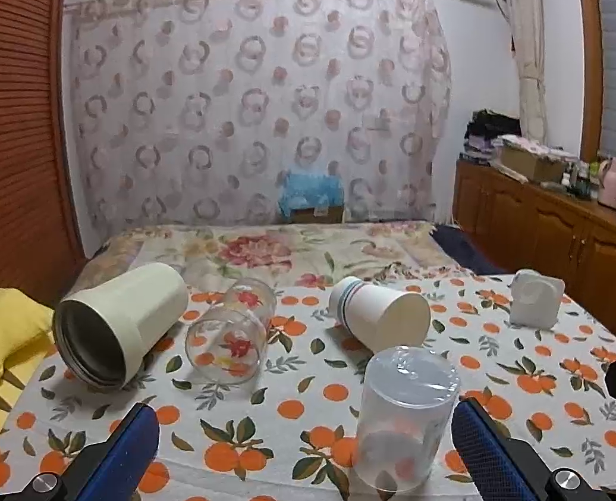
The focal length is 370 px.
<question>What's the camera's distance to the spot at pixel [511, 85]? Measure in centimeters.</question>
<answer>210cm</answer>
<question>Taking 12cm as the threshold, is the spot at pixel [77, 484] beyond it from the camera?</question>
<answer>no</answer>
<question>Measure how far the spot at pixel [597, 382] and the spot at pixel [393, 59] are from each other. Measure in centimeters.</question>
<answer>216cm</answer>
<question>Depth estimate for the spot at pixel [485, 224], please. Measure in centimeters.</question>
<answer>202cm</answer>
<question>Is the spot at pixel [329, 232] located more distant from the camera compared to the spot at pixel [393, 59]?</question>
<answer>no</answer>
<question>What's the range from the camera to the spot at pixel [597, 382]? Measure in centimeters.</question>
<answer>27cm</answer>
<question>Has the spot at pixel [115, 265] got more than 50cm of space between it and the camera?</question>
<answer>yes</answer>
